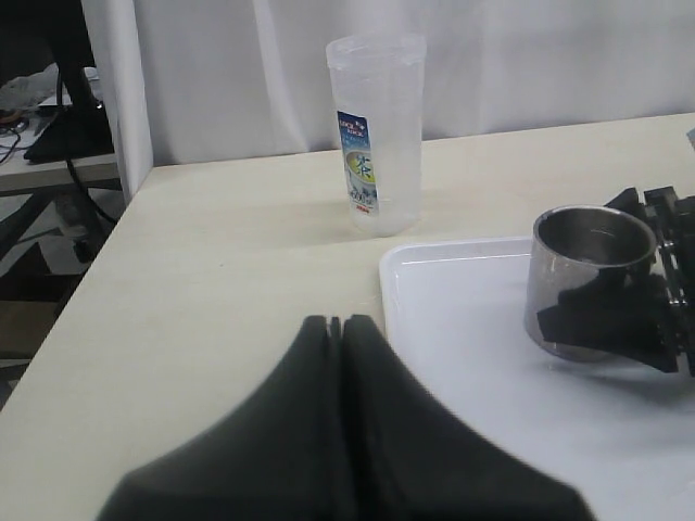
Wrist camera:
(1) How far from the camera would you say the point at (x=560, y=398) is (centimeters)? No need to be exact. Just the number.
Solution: 33
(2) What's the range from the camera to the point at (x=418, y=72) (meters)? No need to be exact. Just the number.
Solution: 0.43
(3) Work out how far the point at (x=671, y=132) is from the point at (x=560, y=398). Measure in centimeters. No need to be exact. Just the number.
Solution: 45
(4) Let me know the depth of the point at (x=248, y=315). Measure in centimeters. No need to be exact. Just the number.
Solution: 43
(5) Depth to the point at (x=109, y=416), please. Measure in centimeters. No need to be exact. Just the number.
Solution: 36
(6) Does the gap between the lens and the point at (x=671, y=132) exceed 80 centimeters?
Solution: No.
